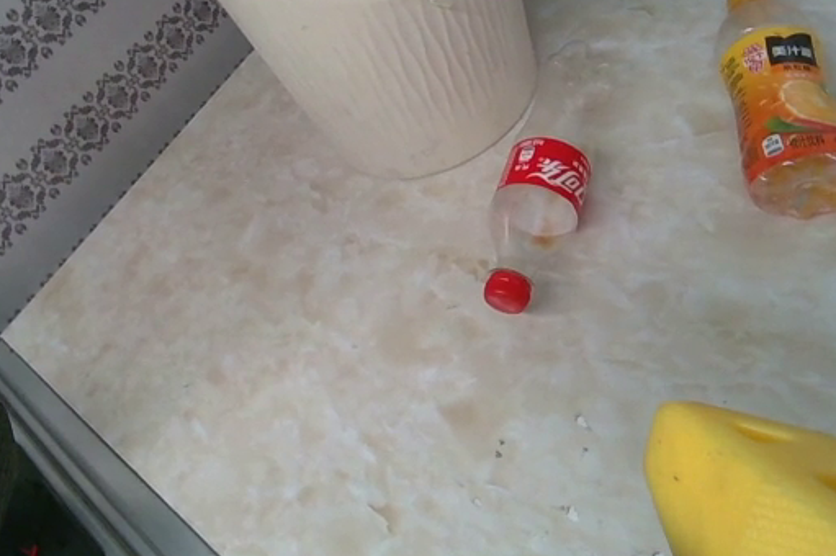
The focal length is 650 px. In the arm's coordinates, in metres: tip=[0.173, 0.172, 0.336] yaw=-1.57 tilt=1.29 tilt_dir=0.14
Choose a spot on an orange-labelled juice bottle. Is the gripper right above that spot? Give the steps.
Orange-labelled juice bottle: at (792, 128)
Where the gripper would land: below the picture
Gap right in the picture: about 0.187 m
Gap up in the picture: about 0.262 m
Picture right, in the arm's axes = (cos(yaw), sin(yaw)) = (cos(-1.57), sin(-1.57)) = (0.001, -1.000)
Picture up, in the arm's axes = (-sin(yaw), cos(yaw)) = (1.000, 0.001)
Move = gap right * picture right + gap up * picture up = 0.187 * (0.001, -1.000) + 0.262 * (1.000, 0.001) = (0.262, -0.187) m
New position = tip + move = (0.173, 0.172) + (0.262, -0.187) = (0.435, -0.015) m
Distance to move = sqrt(0.262^2 + (-0.187)^2) = 0.322 m
Lined up (within 0.02 m)? 0.322 >= 0.02, so no
